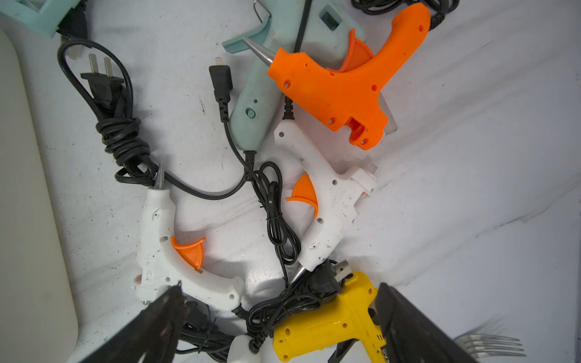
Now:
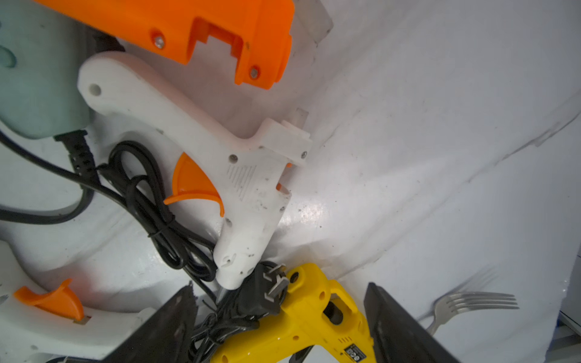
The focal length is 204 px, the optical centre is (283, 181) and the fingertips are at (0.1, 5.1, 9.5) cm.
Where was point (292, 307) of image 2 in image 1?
[348, 294]
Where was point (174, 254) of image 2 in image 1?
[278, 236]
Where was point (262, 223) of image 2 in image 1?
[341, 226]
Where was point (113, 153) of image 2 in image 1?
[263, 166]
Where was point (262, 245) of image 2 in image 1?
[336, 241]
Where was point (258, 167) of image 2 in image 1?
[347, 190]
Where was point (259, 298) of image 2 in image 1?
[331, 277]
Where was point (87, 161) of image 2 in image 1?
[250, 167]
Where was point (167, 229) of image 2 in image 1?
[280, 217]
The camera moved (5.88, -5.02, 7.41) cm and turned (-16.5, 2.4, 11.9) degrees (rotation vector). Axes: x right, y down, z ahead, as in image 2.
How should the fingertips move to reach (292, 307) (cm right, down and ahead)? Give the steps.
In image 1: (348, 294)
Lens distortion: small
With the camera's turn undone = (348, 294) rotated by (16.5, -2.4, -11.9) degrees = (347, 213)
Shift in y = 213 - 307 = -94 px
Pixels from centre = 213 - 181 = 32 px
Depth = (focal length * move down - pixels from centre * move ahead) / shift = (204 * (-5.02) - 32 * 7.41) / (-94) = (-1024.08 - 237.12) / (-94) = -1261.2 / (-94) = 13.4 cm
Right of the camera: about 0.6 cm
Down from the camera: about 7.7 cm
Offset = (right, down, depth) - fingertips = (0.6, 7.7, 13.4) - (0.1, 5.1, 9.5) = (0.5, 2.6, 3.9) cm
Would the fingertips close on that exact spot? no
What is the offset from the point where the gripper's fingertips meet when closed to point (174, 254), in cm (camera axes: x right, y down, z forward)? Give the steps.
In image 1: (278, 236)
Lens distortion: small
With the camera's turn undone = (278, 236) rotated by (16.5, -2.4, -11.9) degrees = (275, 177)
Shift in x = 275 - 174 = 101 px
Pixels from centre = 275 - 283 = -8 px
Depth = (focal length * move right - pixels from centre * move ahead) / shift = (204 * 5.88 - (-8) * 7.41) / 101 = (1199.52 - (-59.28)) / 101 = 1258.8 / 101 = 12.5 cm
Right of the camera: about -6.7 cm
Down from the camera: about 4.2 cm
Offset = (right, down, depth) - fingertips = (-6.7, 4.2, 12.5) - (0.1, 5.1, 9.5) = (-6.8, -0.9, 3.0) cm
Would the fingertips close on that exact spot? no
